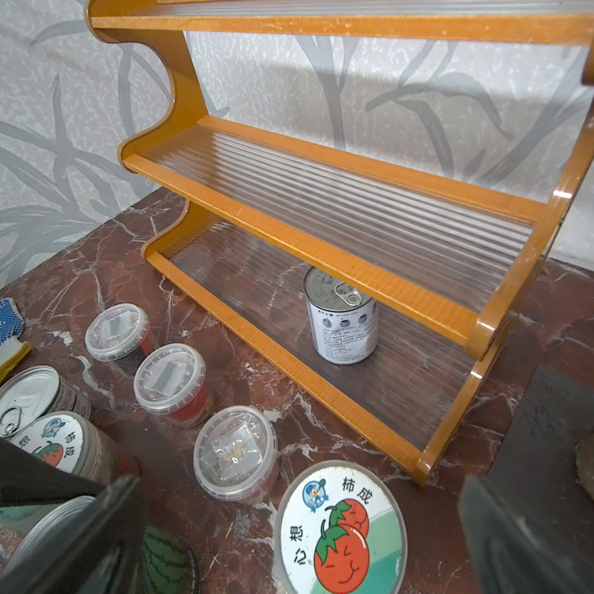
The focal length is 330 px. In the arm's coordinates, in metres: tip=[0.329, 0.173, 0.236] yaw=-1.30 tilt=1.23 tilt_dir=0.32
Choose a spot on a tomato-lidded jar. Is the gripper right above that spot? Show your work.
Tomato-lidded jar: at (343, 530)
Spot straight below the gripper: (341, 568)
Error right in the picture ≈ 0.003 m
Error up in the picture ≈ 0.018 m
Picture right, in the arm's axes = (cos(yaw), sin(yaw)) = (cos(-1.30), sin(-1.30)) = (0.267, -0.964)
Picture up, in the arm's axes = (-sin(yaw), cos(yaw)) = (0.964, 0.267)
Move = error right * picture right + error up * picture up = 0.003 * (0.267, -0.964) + 0.018 * (0.964, 0.267) = (0.018, 0.002) m
Target = tip + move = (0.329, 0.173) + (0.018, 0.002) = (0.347, 0.175) m
Length of the move = sqrt(0.018^2 + 0.002^2) = 0.018 m
Lined up (within 0.02 m)? 0.018 < 0.02, so yes
